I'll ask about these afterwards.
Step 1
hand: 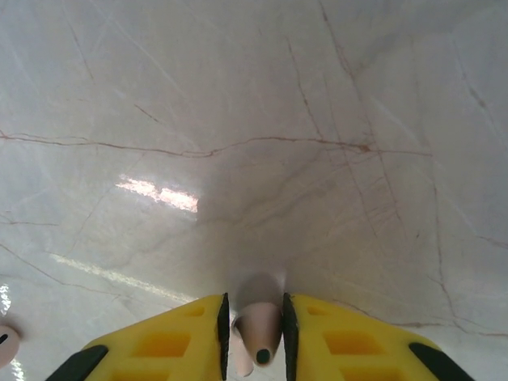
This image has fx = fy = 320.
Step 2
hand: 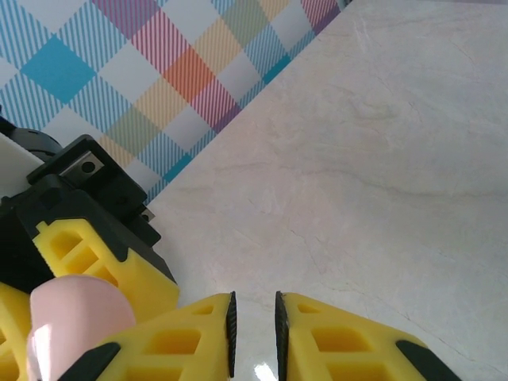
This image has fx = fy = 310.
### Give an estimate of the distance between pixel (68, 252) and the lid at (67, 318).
5.0 centimetres

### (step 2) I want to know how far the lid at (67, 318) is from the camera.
7.6 centimetres

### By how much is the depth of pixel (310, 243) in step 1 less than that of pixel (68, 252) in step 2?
3.5 centimetres

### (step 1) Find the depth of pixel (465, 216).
7.4 centimetres

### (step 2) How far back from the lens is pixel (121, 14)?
56.6 centimetres

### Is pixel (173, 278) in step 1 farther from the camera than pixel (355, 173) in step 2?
no

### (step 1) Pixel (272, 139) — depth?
7.5 centimetres

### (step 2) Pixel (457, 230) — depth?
34.7 centimetres

